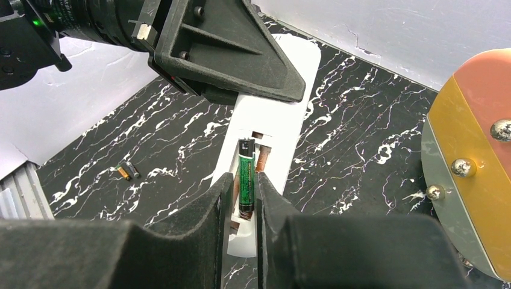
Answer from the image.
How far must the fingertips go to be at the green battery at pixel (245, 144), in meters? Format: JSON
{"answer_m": 0.020}
